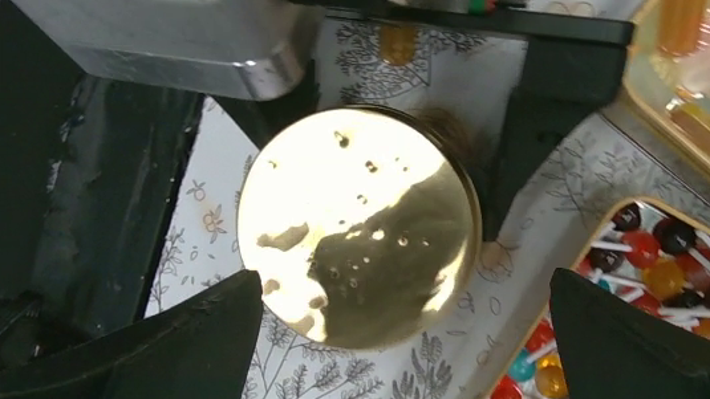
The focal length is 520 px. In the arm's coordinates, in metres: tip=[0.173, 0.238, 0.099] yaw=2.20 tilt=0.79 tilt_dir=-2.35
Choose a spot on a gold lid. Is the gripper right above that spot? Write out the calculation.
Gold lid: at (358, 228)
Going straight down, the gripper lands at: (415, 270)
Gap right in the picture ≈ -0.019 m
Gap up in the picture ≈ 0.013 m
Picture right, in the arm's axes = (cos(yaw), sin(yaw)) = (cos(2.20), sin(2.20)) = (-0.589, 0.808)
Picture up, in the arm's axes = (-sin(yaw), cos(yaw)) = (-0.808, -0.589)
Move = gap right × picture right + gap up × picture up = -0.019 × (-0.589, 0.808) + 0.013 × (-0.808, -0.589) = (0.001, -0.023) m
Goal = tip + move = (0.173, 0.238) + (0.001, -0.023) = (0.174, 0.215) m
Length of the move = √(0.001² + (-0.023)²) = 0.023 m
Lined up (within 0.02 m)? 0.023 ≥ 0.02, so no
